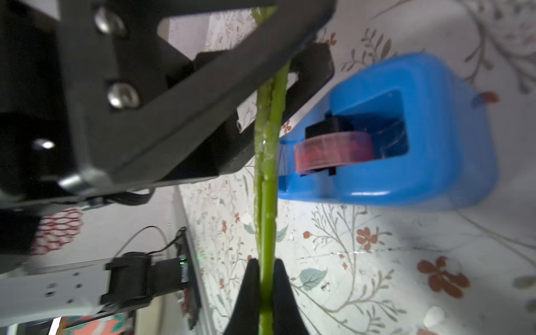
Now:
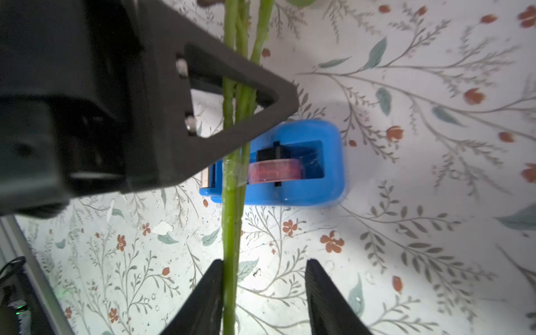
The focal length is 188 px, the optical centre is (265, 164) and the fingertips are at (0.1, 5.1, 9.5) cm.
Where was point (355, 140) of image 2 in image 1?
[496, 90]
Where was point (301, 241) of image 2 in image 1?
[383, 261]
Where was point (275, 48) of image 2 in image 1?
out of view
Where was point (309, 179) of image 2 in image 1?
[380, 159]
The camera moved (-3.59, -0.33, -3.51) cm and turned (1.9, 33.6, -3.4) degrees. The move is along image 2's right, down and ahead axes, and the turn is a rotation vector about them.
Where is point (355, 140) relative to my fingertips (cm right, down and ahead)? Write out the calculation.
Match in image 1: (496, 90)
Lens distortion: small
Corrected for the turn = (496, 90) rotated by (-1.9, -33.6, 3.4) degrees = (325, 127)
Shift in x = 325 - 355 = -30 px
Pixels from centre = 325 - 265 = 60 px
Depth = (focal length * move right - pixels from centre * move ahead) / shift = (188 * (-3.59) - 60 * (-3.51)) / (-30) = (-674.92 - (-210.6)) / (-30) = -464.32 / (-30) = 15.5 cm
Right of the camera: about 7.5 cm
Down from the camera: about -1.8 cm
From the fingertips = (right, down, depth) - fingertips = (7.5, -1.8, 15.5) - (0.1, 5.1, 9.5) = (7.4, -6.9, 6.0) cm
Would closing now pinch that exact spot? no
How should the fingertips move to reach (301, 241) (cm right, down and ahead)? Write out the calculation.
Match in image 1: (383, 261)
Lens distortion: small
Corrected for the turn = (383, 261) rotated by (-1.9, -33.6, 3.4) degrees = (256, 257)
Shift in x = 256 - 301 = -45 px
Pixels from centre = 256 - 265 = -9 px
Depth = (focal length * move right - pixels from centre * move ahead) / shift = (188 * (-3.59) - (-9) * (-3.51)) / (-45) = (-674.92 - 31.59) / (-45) = -706.51 / (-45) = 15.7 cm
Right of the camera: about 3.0 cm
Down from the camera: about 6.1 cm
From the fingertips = (right, down, depth) - fingertips = (3.0, 6.1, 15.7) - (0.1, 5.1, 9.5) = (2.9, 1.0, 6.2) cm
Would closing now pinch that exact spot? no
